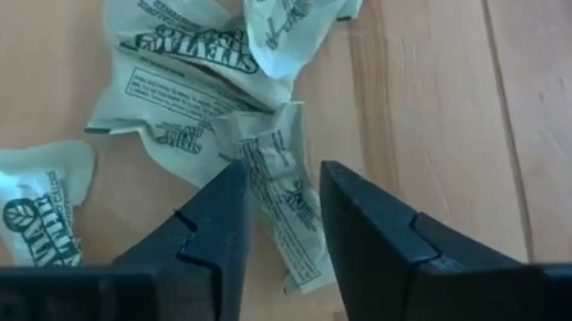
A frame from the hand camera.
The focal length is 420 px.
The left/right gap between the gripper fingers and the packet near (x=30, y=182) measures 6.8 cm to the left.
